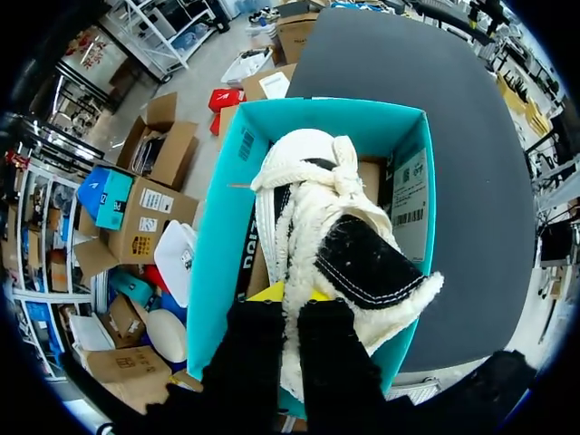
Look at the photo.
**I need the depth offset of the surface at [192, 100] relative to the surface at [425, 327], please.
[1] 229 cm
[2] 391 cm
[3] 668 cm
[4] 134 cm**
[4]

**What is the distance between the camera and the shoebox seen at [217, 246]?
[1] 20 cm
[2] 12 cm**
[1]

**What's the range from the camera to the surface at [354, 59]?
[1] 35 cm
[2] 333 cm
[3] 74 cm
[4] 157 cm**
[1]

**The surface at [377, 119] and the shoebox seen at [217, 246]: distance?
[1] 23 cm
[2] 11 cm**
[1]

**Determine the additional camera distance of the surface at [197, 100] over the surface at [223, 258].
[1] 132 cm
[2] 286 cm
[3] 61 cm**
[1]

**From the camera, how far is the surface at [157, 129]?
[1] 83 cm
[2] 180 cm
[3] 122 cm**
[3]

